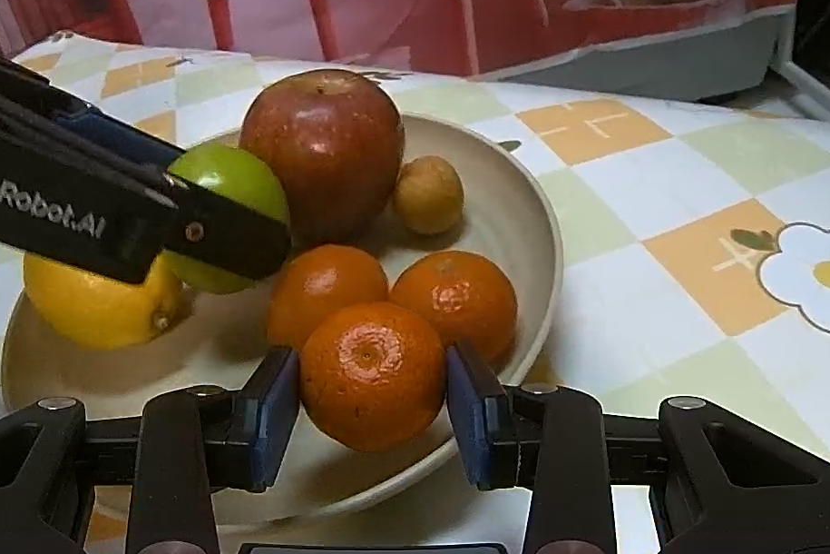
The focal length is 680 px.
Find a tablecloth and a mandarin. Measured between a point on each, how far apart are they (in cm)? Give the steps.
Tablecloth: pixel (722, 321), depth: about 19.4 cm
Mandarin: pixel (373, 375), depth: about 13.2 cm
Gap across the image: about 11.2 cm
Depth gap = 19.4 - 13.2 = 6.2 cm
Straight-line distance = sqrt(gap across the image^2 + depth gap^2) = sqrt(11.2^2 + 6.2^2) = 12.8 cm
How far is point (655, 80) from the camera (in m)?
1.00
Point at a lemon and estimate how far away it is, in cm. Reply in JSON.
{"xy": [101, 307], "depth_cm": 20.3}
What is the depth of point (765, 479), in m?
0.07
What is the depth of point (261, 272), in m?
0.19
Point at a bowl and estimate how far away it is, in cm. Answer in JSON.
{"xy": [527, 202], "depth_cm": 22.5}
